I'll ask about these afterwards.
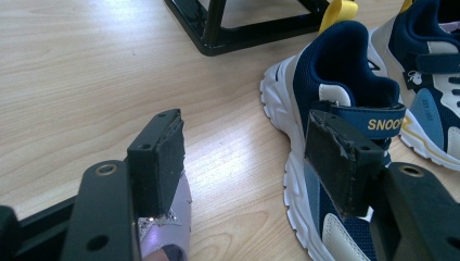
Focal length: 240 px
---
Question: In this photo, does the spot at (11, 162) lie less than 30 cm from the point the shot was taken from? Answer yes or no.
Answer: yes

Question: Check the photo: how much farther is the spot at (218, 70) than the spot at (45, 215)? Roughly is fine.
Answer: 21 cm

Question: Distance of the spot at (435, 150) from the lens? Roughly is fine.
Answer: 27 cm

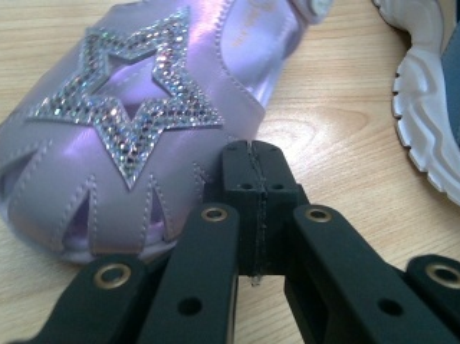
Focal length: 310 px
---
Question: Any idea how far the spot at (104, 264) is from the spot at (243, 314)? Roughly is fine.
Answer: 7 cm

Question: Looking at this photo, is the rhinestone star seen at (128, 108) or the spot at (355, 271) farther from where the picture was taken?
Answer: the rhinestone star seen at (128, 108)

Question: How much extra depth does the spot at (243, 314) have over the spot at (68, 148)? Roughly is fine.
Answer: 3 cm

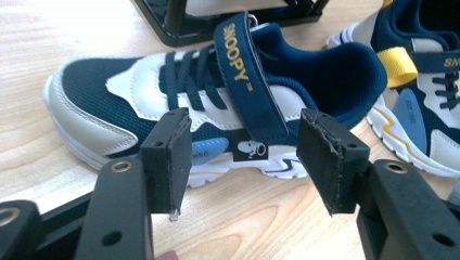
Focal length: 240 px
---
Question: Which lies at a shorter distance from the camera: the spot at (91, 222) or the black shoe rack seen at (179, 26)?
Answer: the spot at (91, 222)

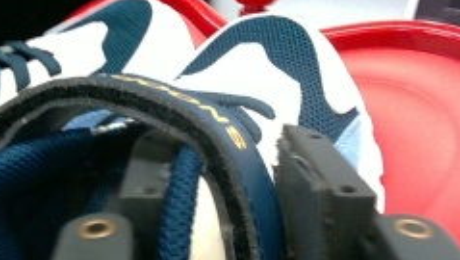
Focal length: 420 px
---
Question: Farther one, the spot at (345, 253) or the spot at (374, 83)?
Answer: the spot at (374, 83)

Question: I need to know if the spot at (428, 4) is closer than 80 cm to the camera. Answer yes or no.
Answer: no

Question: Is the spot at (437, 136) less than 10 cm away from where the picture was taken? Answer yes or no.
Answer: no

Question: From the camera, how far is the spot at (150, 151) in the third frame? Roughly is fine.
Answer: 8 cm

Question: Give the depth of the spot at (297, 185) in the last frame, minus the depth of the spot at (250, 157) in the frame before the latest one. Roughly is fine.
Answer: -6 cm

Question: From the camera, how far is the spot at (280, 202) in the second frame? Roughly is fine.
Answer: 8 cm

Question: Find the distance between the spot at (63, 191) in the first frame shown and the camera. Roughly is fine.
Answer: 17 cm

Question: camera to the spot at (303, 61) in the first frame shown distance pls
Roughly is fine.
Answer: 20 cm

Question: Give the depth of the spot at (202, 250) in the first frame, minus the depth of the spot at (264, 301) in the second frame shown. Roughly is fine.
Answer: 6 cm

